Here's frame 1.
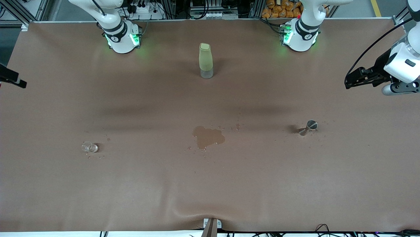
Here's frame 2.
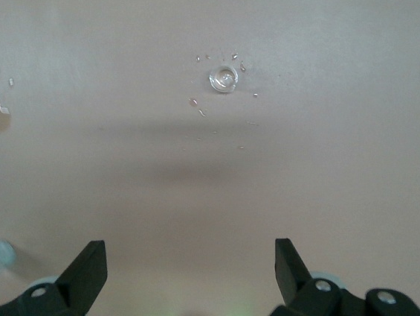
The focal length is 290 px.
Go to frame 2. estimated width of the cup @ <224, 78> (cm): 6
